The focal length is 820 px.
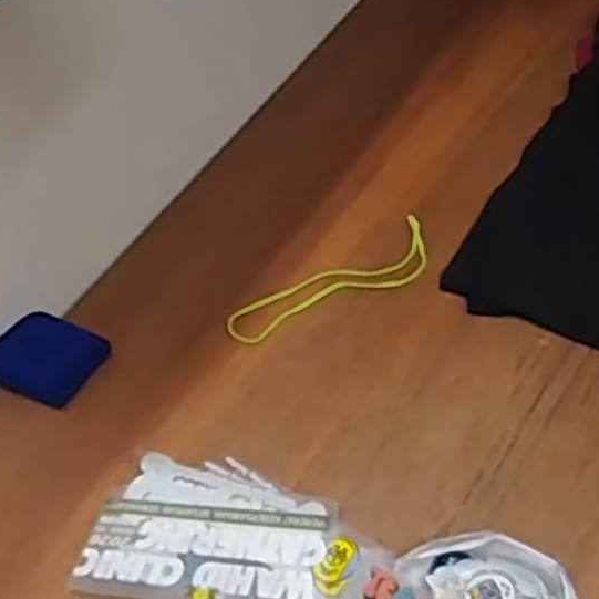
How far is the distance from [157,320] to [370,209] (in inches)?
13.78

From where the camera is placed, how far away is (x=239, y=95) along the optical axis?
1.482m

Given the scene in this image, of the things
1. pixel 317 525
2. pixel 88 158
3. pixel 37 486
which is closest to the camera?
pixel 317 525

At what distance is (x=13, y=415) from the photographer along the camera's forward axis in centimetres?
110.7

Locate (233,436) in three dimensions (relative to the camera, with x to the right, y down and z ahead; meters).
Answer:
(-0.078, 0.173, 1.038)

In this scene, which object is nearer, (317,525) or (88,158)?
(317,525)

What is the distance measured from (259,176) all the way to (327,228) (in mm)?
179

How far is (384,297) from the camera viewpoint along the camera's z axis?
3.654ft

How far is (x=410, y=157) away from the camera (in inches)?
52.17

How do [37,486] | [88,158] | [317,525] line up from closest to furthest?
[317,525]
[37,486]
[88,158]

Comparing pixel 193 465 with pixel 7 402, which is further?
pixel 7 402

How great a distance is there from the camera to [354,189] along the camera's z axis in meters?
1.296

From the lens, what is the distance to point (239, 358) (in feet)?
3.621

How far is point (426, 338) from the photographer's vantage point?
1.059 meters

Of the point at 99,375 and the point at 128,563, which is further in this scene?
the point at 99,375

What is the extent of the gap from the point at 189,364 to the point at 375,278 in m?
0.272

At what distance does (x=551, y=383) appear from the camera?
0.983m

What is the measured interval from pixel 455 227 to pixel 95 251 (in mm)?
503

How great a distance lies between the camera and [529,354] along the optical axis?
3.310 feet

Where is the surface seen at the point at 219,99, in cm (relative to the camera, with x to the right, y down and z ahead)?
(-11.9, -32.2, 145.0)

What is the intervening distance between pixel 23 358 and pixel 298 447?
37.7cm

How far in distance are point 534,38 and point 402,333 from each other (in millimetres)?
658

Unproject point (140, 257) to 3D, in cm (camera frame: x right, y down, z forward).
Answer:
(-21.7, -5.3, 124.5)
